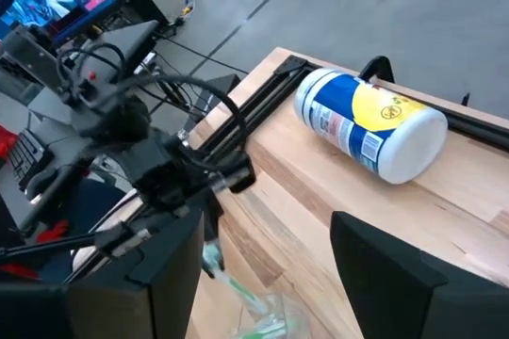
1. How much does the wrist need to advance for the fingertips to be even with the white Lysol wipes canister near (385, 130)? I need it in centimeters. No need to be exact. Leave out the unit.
28
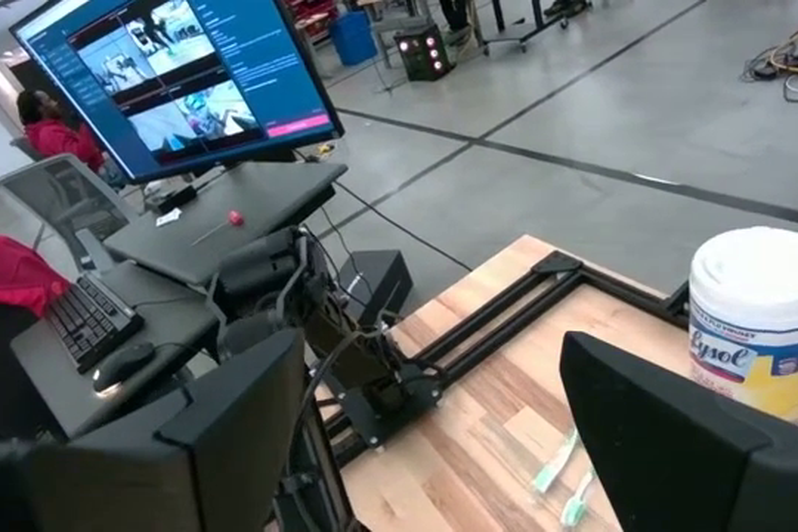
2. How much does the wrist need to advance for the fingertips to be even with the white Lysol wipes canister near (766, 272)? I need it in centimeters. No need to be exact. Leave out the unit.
29
